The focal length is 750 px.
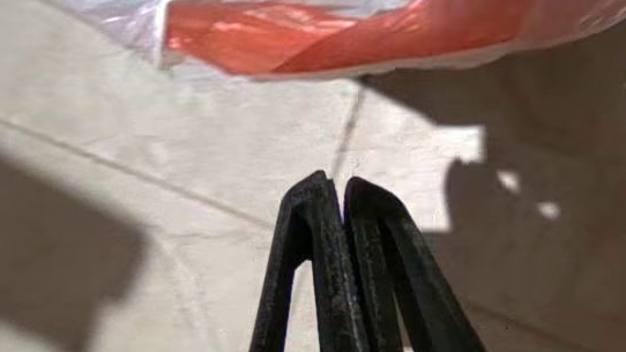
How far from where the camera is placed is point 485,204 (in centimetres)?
33.1

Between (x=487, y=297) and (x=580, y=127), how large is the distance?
83 mm

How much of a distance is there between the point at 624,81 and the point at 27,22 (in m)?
0.30

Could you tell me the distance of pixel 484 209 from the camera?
331 mm

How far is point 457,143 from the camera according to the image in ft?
1.09

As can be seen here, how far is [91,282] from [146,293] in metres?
0.03

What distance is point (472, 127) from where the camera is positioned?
331mm

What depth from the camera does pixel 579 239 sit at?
32.0 cm

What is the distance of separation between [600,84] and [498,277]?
0.09 meters

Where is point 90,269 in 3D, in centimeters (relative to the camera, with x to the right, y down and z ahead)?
(-12.0, 5.1, 39.6)

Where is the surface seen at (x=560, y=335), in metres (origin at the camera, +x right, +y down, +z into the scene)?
(0.107, 0.069, 0.323)

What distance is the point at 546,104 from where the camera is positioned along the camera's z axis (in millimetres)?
322

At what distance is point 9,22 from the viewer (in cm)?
40.6

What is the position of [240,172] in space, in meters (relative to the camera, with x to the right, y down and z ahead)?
(-0.036, -0.001, 0.366)

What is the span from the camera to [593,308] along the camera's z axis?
1.044 feet

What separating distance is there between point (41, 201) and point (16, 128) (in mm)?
42

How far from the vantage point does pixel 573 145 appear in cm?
31.9

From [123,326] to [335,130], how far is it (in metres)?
0.16

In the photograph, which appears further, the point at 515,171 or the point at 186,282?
the point at 186,282
